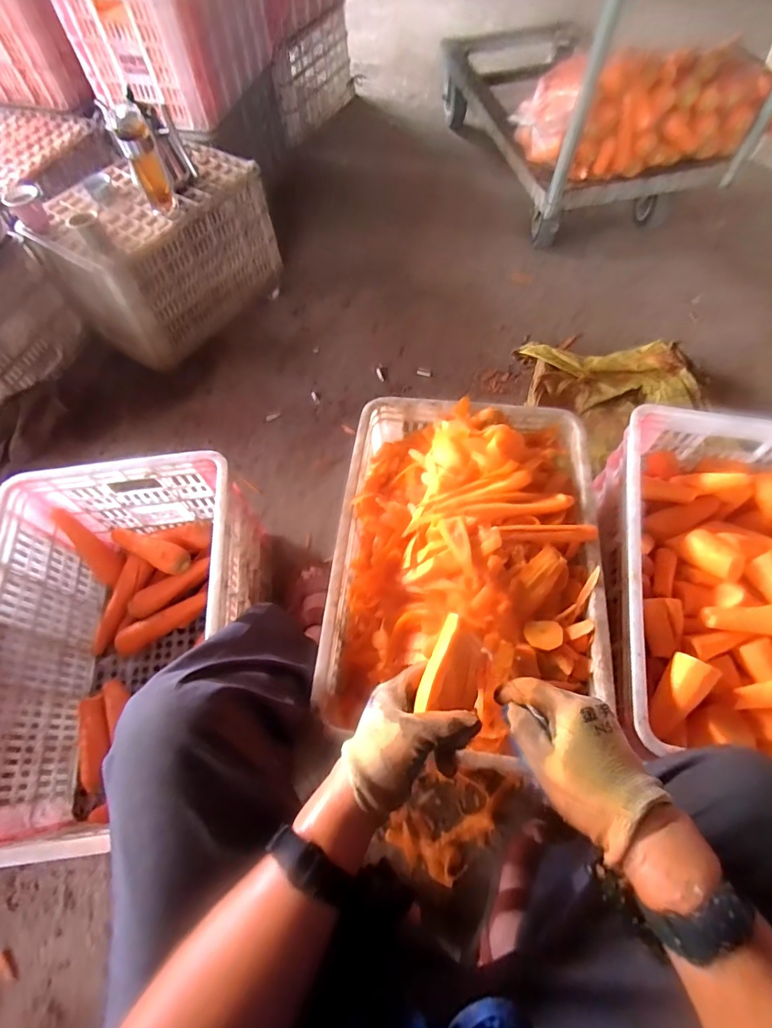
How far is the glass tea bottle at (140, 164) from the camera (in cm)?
102.4
